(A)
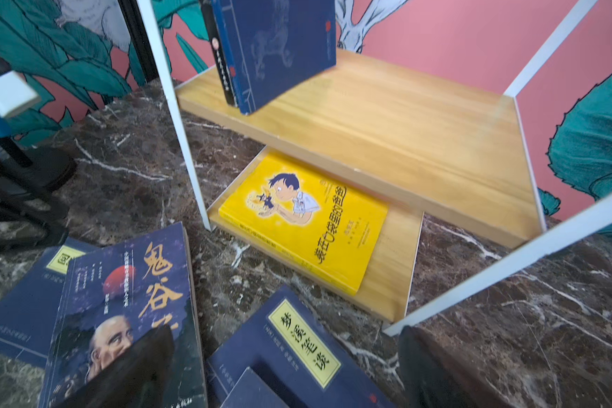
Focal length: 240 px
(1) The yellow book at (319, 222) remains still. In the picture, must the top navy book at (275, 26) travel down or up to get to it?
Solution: Down.
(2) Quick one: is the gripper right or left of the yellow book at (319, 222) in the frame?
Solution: Left.
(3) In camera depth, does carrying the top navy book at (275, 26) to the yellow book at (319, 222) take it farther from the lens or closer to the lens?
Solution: Farther.
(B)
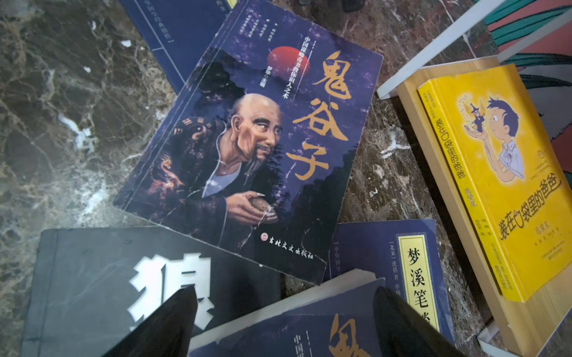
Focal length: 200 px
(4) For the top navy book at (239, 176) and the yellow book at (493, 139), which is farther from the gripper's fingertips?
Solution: The yellow book.
